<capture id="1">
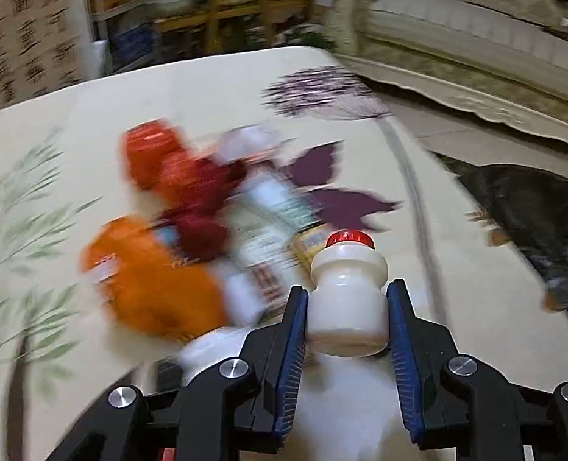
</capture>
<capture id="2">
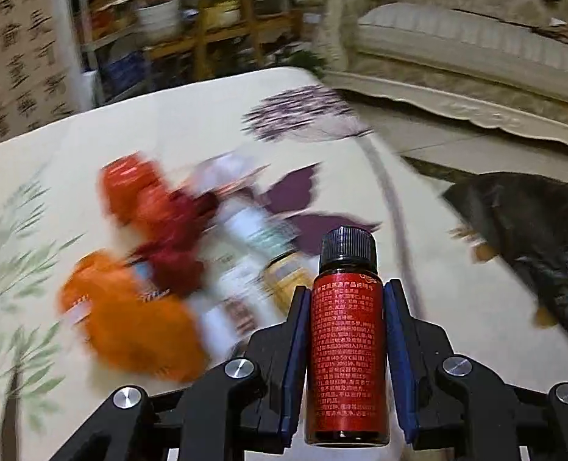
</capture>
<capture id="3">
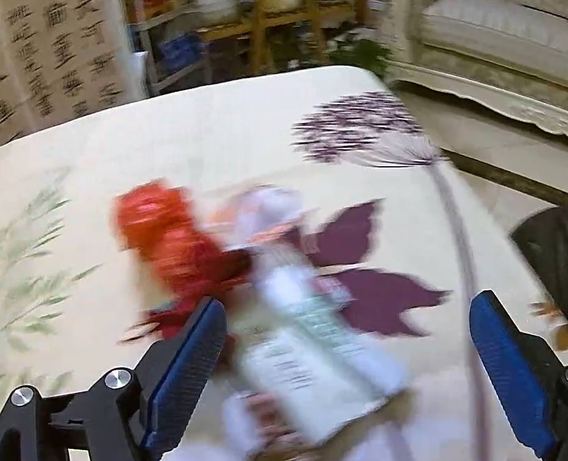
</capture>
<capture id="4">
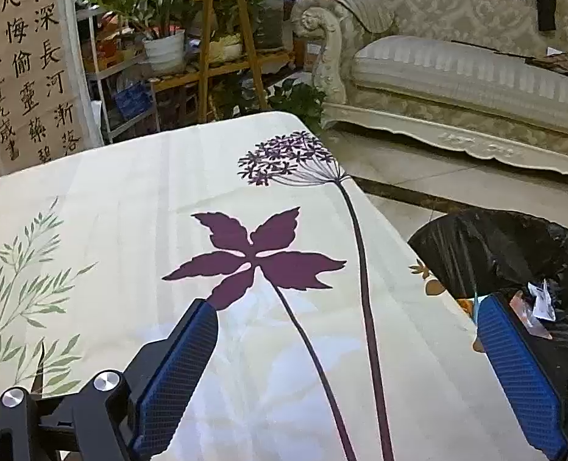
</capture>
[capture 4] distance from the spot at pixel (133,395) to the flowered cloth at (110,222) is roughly 30.7 centimeters
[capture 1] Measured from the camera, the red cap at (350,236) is 12.5 centimeters away.
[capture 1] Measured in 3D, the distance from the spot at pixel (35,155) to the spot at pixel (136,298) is 24.7 centimeters.
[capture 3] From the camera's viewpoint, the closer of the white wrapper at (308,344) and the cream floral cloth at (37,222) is the white wrapper.
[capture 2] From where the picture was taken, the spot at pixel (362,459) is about 13.5 centimeters away.
